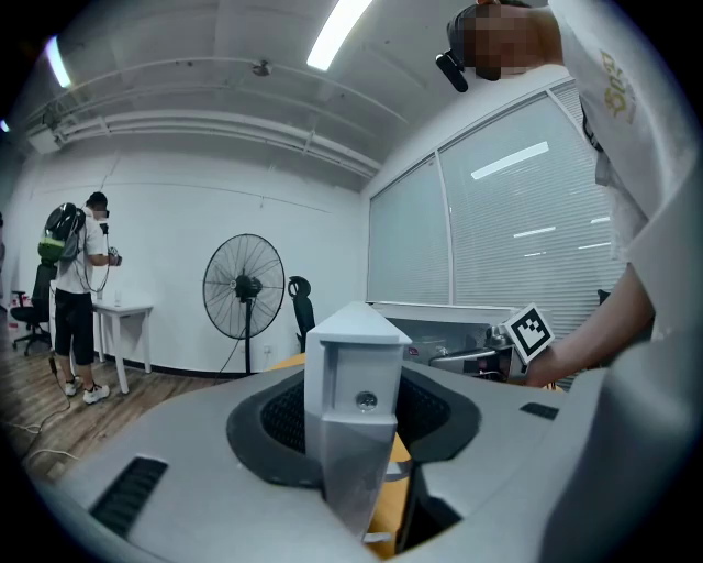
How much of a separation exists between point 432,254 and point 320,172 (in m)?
1.945

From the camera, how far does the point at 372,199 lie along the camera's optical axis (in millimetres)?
2098

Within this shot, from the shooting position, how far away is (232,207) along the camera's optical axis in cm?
156.7

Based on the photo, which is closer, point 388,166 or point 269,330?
point 269,330

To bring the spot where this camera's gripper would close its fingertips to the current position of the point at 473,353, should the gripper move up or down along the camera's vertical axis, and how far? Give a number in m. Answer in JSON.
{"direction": "down", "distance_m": 0.058}

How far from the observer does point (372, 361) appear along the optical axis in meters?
0.071

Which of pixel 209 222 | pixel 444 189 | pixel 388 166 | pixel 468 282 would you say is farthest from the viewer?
pixel 388 166

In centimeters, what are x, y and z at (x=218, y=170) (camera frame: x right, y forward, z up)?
(-164.8, 148.2, 134.3)

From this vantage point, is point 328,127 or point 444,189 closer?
point 444,189

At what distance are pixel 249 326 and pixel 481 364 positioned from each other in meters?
1.323

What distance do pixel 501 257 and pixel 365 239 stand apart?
1553 millimetres

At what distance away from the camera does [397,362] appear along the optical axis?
0.071m

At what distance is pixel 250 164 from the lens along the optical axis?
66.09 inches

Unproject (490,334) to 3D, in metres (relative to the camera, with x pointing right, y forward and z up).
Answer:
(0.239, 0.232, -0.095)

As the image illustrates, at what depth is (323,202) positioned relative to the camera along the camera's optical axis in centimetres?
208.8

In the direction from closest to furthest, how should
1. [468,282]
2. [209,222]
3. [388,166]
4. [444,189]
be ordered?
[468,282] → [444,189] → [209,222] → [388,166]

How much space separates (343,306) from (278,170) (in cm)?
195.8

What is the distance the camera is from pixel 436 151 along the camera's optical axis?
3.953ft

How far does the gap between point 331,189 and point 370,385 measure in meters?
2.504

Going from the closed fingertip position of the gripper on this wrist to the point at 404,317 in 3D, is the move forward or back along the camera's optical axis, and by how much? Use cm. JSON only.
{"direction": "forward", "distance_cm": 25.7}

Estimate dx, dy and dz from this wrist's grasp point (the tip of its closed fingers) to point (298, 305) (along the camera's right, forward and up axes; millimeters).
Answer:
(-414, 1091, -132)

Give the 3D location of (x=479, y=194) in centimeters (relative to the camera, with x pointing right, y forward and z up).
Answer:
(88.9, 92.0, 60.5)

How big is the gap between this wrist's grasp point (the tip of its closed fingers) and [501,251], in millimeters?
1158

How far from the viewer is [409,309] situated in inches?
14.36

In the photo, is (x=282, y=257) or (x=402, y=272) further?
(x=282, y=257)

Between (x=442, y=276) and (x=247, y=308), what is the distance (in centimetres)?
146.2

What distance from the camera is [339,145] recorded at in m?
1.653
